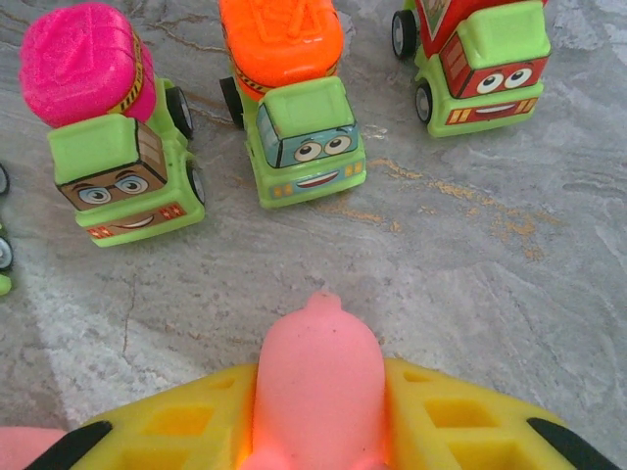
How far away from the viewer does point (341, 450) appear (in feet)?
0.23

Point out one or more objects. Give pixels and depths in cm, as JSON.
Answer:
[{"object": "pink pig", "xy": [318, 367], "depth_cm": 7.5}, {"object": "counter", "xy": [490, 255], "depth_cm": 10.4}]

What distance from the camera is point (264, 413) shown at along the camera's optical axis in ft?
0.24

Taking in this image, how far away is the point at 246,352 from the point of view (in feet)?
0.32

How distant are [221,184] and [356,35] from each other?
0.06 m

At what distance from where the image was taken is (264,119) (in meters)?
0.08

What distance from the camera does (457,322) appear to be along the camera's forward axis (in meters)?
0.10

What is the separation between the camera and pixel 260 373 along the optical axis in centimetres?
7.9

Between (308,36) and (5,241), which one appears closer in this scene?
(308,36)

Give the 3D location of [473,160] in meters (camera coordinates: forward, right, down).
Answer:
(0.110, 0.046, -0.022)

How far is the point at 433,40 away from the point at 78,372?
0.12 metres

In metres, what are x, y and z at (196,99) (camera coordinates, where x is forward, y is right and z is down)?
(0.116, -0.036, -0.041)

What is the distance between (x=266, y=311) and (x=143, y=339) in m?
0.03

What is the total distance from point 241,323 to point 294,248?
2.4cm

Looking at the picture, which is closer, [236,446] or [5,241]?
[236,446]

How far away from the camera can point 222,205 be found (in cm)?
10.8

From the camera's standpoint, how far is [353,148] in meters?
0.09
